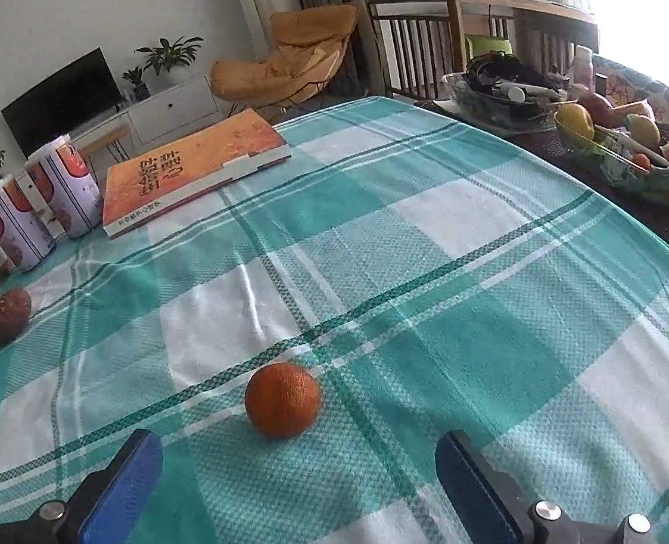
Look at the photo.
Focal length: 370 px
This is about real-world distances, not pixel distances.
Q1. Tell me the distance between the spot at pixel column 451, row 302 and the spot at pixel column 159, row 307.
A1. Approx. 0.185 meters

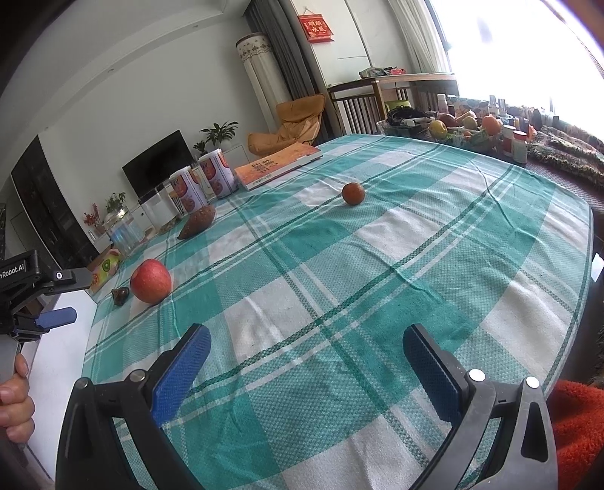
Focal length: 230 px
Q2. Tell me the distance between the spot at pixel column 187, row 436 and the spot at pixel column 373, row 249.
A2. Approx. 0.253 meters

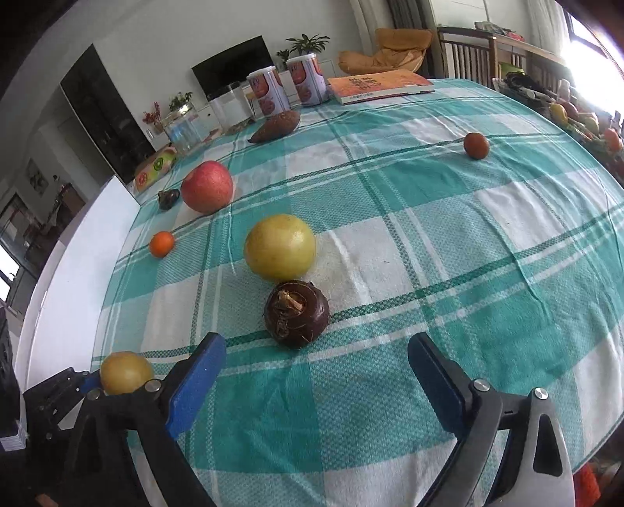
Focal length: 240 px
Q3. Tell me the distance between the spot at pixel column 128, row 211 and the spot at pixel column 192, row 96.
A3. Approx. 2.795 meters

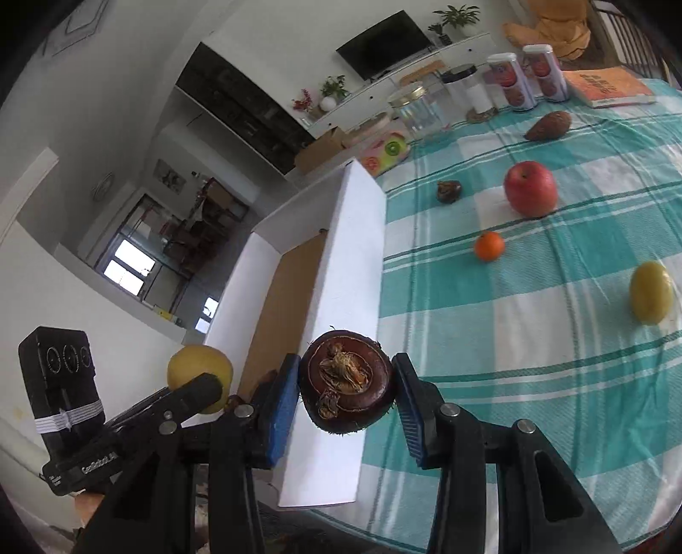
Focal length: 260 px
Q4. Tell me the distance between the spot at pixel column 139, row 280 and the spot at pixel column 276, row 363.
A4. Approx. 5.313 meters

